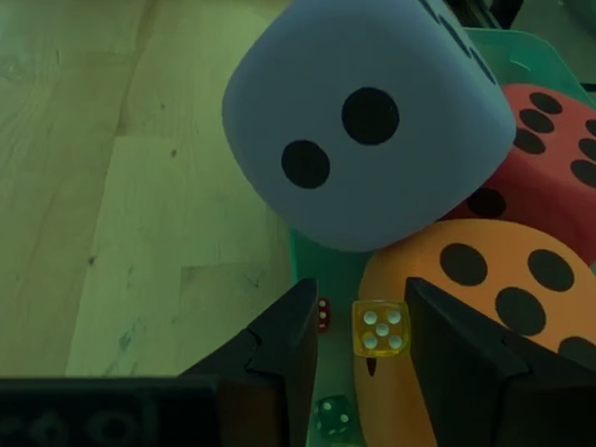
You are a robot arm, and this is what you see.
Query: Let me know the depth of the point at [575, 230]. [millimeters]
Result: 158
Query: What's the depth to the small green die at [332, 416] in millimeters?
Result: 175
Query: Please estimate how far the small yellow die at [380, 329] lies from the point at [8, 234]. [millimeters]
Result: 212
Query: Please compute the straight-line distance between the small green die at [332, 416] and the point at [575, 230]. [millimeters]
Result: 128
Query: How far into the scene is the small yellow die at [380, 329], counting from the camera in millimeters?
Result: 100
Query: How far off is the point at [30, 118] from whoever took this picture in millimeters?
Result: 269
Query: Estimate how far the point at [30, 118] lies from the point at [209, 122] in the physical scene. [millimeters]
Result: 111
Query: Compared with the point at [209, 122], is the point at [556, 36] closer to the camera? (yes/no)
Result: No
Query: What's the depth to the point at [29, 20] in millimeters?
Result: 328
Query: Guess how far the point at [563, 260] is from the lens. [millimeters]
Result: 141
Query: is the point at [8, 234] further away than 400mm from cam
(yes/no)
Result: No
